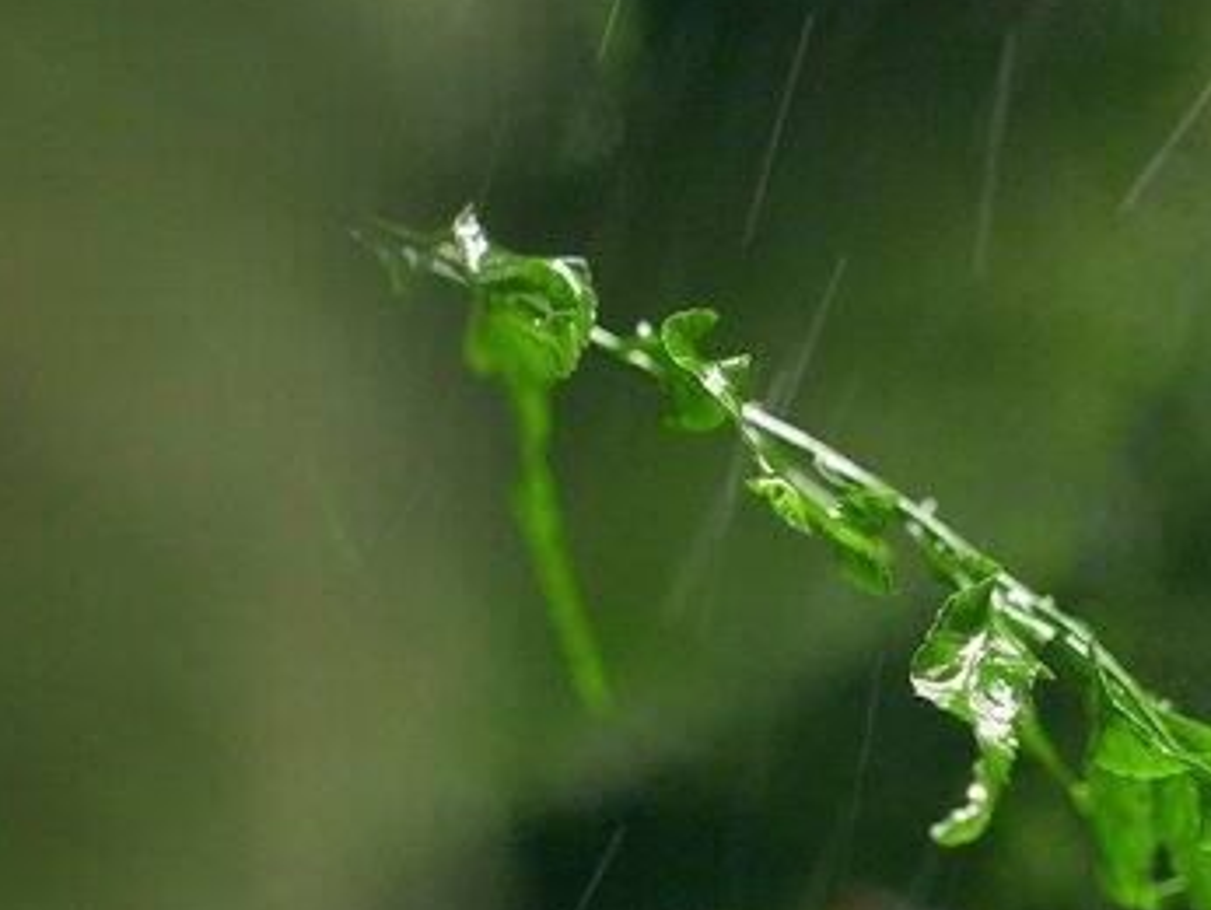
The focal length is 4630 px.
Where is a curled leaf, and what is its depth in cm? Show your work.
Pixel: (978, 694)
Opposite edges: (978, 838), (981, 579)
Apparent size = √((981 - 978)² + (838 - 579)²) = 259 px
Physical size ≈ 2.7 cm
Distance from the camera = focal length × physical size / apparent size = 4630 × 2.7 / 259 = 48.3 cm
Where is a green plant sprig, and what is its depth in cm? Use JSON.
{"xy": [985, 684], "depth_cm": 47.6}
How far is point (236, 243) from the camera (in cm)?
43.1
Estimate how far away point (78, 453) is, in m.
0.419
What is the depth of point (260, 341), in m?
0.430
